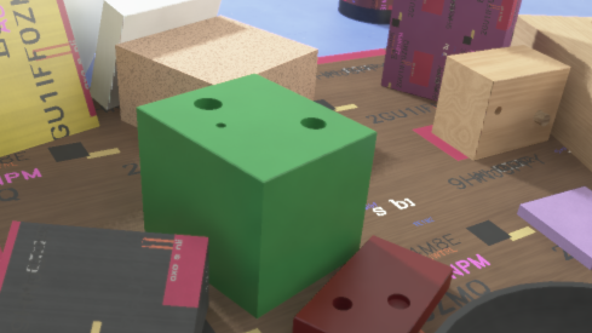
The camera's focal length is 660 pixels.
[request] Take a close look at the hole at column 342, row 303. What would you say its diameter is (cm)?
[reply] 0.9 cm
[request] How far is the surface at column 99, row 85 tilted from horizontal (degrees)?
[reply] 90°
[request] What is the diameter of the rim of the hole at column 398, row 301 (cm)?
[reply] 1.0 cm
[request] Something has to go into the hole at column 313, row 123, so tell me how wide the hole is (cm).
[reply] 1.2 cm
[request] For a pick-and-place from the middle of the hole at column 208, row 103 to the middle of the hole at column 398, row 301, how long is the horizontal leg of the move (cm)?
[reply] 10.9 cm
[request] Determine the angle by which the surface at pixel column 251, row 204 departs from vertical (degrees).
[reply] 0°
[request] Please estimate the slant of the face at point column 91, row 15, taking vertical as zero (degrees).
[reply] 7°
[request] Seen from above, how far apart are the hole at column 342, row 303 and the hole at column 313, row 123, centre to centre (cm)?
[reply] 5.7 cm
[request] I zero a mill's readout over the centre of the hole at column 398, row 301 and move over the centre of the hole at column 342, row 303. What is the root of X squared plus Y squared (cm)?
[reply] 2.5 cm
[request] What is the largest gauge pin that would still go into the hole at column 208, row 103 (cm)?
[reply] 1.3 cm
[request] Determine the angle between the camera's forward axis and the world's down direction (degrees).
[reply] 60°
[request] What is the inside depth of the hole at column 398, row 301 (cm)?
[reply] 0.3 cm
